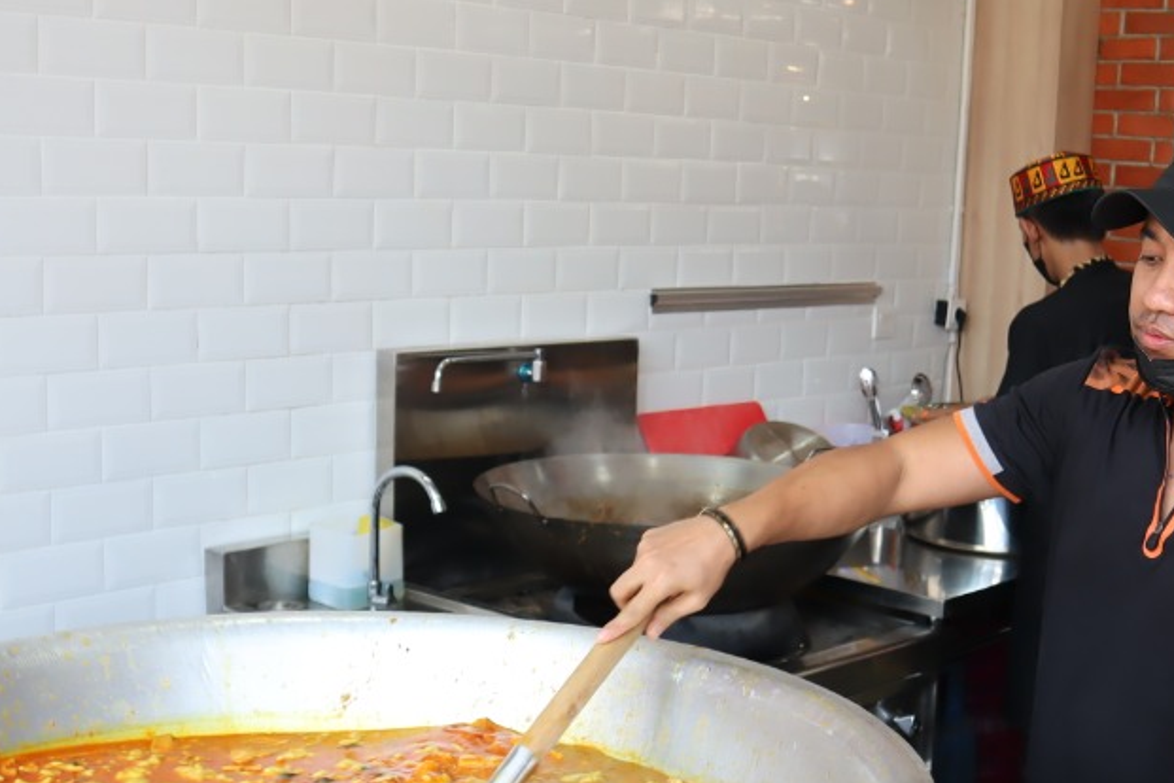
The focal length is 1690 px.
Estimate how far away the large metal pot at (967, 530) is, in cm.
434.8
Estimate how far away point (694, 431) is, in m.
4.609
